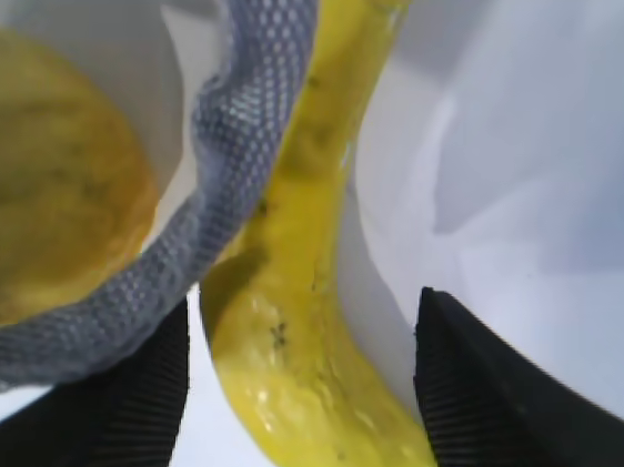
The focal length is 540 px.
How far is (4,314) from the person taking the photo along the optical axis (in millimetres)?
111

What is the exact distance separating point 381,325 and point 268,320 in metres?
0.049

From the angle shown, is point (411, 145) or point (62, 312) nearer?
point (62, 312)

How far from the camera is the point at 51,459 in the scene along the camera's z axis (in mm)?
64

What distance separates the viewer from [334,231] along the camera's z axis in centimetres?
12.3

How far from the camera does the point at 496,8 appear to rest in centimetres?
13.0

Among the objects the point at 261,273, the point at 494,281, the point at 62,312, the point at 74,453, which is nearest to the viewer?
the point at 74,453

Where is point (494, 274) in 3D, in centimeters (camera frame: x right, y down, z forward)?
(5.0, 1.1, 15.1)

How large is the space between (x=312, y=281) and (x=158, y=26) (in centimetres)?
8.1

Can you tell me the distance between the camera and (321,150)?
0.367ft

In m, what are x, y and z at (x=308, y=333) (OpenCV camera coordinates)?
(-0.001, 0.023, 0.124)

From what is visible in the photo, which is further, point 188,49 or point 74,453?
point 188,49

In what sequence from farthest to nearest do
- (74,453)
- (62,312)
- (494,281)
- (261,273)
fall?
(494,281)
(261,273)
(62,312)
(74,453)

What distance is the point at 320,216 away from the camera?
118 millimetres

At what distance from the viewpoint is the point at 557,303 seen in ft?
0.492

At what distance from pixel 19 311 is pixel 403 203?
3.76 inches

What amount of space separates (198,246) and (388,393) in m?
0.079

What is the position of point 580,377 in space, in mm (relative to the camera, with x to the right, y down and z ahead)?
(75, 40, 156)

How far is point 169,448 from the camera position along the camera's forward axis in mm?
107

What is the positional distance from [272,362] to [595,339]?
9.0 centimetres

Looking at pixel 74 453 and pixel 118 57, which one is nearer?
pixel 74 453

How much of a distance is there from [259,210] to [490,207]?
0.066 metres

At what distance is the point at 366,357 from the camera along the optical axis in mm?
164
